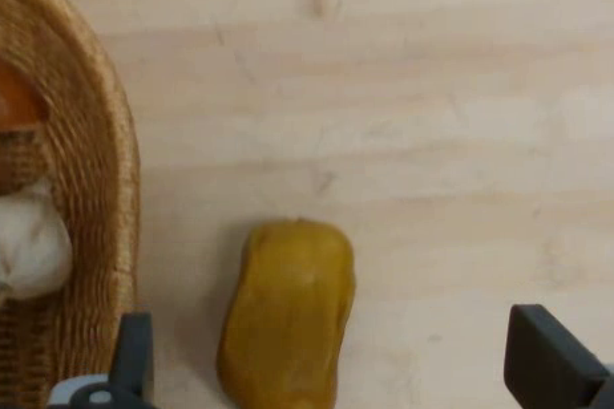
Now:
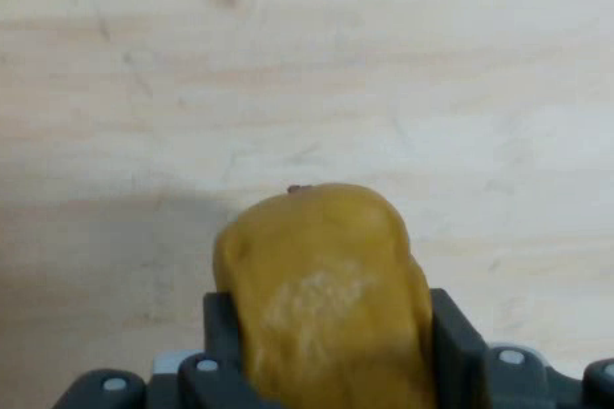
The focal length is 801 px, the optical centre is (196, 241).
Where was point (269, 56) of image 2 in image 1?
[349, 53]
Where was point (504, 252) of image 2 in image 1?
[540, 206]
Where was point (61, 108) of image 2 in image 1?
[187, 96]
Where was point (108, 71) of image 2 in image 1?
[223, 67]
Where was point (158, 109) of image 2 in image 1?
[262, 96]
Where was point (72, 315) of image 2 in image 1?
[196, 254]
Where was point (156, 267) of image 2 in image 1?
[260, 218]
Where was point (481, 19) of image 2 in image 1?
[523, 20]
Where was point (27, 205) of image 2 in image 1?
[161, 171]
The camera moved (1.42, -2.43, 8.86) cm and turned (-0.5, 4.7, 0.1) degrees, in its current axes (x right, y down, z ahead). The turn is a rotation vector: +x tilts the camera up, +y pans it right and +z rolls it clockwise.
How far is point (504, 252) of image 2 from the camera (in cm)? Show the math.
Match in image 1: (540, 206)
Lens distortion: small
With the camera's turn undone = (540, 206) rotated by (0.5, -4.7, -0.1) degrees = (465, 200)
Shift in y = 200 - 252 = -52 px
Pixels from centre = 200 - 241 = -41 px
Depth = (focal length · move down - pixels from centre · move ahead) / shift = (801 · (-2.43) - (-41) · 8.86) / (-52) = (-1946.43 - (-363.26)) / (-52) = -1583.17 / (-52) = 30.4 cm
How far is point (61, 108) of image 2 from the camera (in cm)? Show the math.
Match in image 1: (187, 96)
Lens distortion: small
With the camera's turn undone = (187, 96) rotated by (0.5, -4.7, -0.1) degrees = (121, 88)
Shift in x = 121 - 61 = 60 px
Pixels from centre = 121 - 196 = -75 px
Depth = (focal length · move right - pixels from centre · move ahead) / shift = (801 · 1.42 - (-75) · 8.86) / 60 = (1137.42 - (-664.5)) / 60 = 1801.92 / 60 = 30.0 cm
